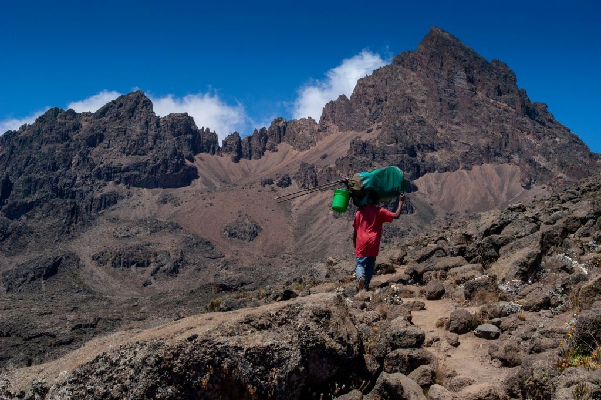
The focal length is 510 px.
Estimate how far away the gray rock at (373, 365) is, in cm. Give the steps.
Endpoints: (363, 355), (377, 374)
Real span: about 24.8 cm
Span in pixels = sqrt((377 - 363)^2 + (374 - 355)^2) = 24 px
Depth = focal length * real span / span in pixels = 510 * 24.8 / 24 = 527.0 cm
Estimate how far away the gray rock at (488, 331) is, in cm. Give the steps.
Endpoints: (474, 330), (500, 335)
Real span: about 35.1 cm
Span in pixels = sqrt((500 - 474)^2 + (335 - 330)^2) = 26 px
Depth = focal length * real span / span in pixels = 510 * 35.1 / 26 = 688.5 cm
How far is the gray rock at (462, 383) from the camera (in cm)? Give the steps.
Endpoints: (449, 389), (471, 378)
Real span: about 25.3 cm
Span in pixels = sqrt((471 - 449)^2 + (389 - 378)^2) = 25 px
Depth = focal length * real span / span in pixels = 510 * 25.3 / 25 = 516.1 cm
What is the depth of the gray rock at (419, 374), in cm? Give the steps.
Endpoints: (407, 375), (435, 375)
Real span: about 29.7 cm
Span in pixels = 435 - 407 = 28 px
Depth = focal length * real span / span in pixels = 510 * 29.7 / 28 = 541.0 cm
